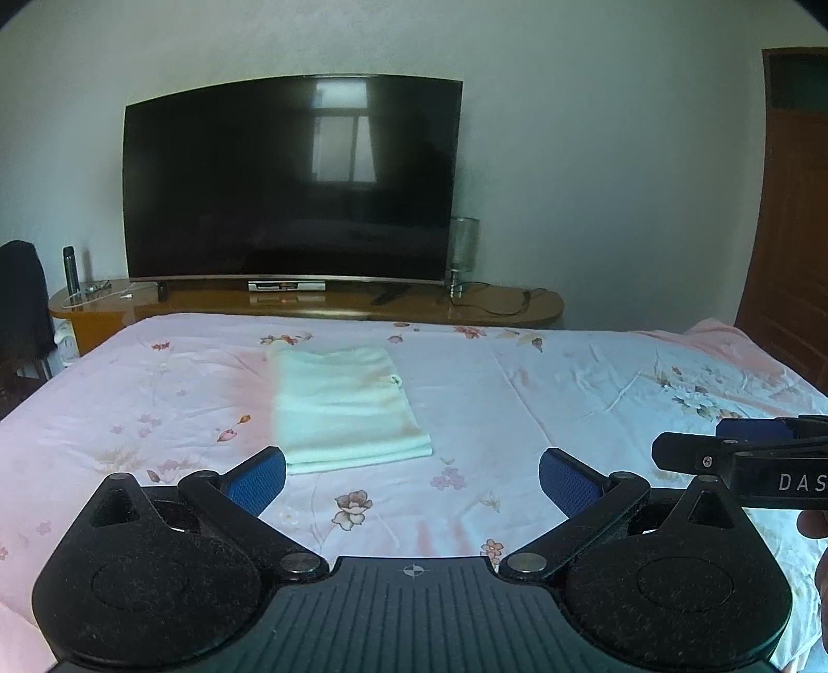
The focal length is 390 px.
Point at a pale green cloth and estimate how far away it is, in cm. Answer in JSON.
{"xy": [345, 409], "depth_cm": 49.7}
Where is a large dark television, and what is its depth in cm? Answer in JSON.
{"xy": [289, 181], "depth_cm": 108.3}
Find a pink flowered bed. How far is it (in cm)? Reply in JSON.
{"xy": [570, 393], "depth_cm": 62.0}
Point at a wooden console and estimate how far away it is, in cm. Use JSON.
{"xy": [311, 303], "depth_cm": 117.8}
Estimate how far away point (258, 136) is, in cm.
100.2
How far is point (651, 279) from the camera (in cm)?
153.4
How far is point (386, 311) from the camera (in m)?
1.15
